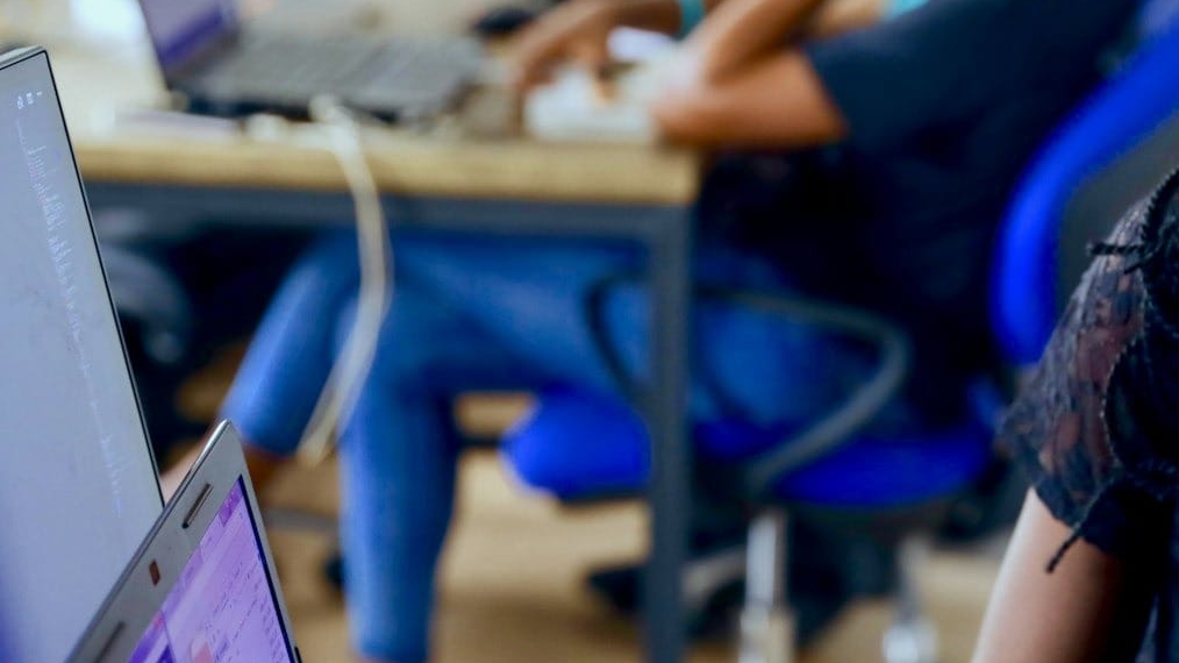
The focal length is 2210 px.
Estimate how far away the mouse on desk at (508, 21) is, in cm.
265.2
